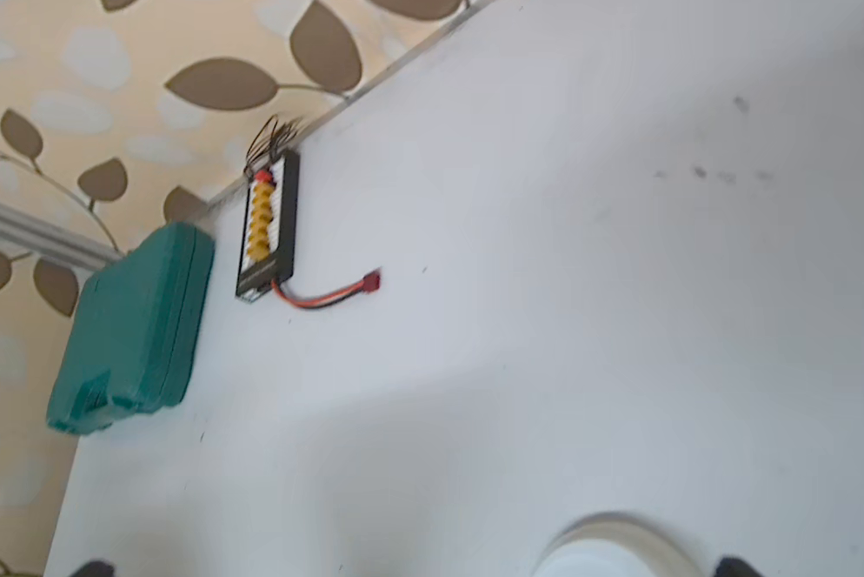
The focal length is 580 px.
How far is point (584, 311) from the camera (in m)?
0.315
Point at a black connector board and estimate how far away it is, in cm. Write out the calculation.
Position in the image: (269, 268)
Opposite edges: (263, 294), (277, 153)
Span in pixels = √((277 - 263)² + (294 - 153)²) = 142 px
True span ≈ 13.9 cm
Distance = focal length × true span / span in pixels = 580 × 13.9 / 142 = 56.8 cm
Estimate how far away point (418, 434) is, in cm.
36.5
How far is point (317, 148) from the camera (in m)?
0.570
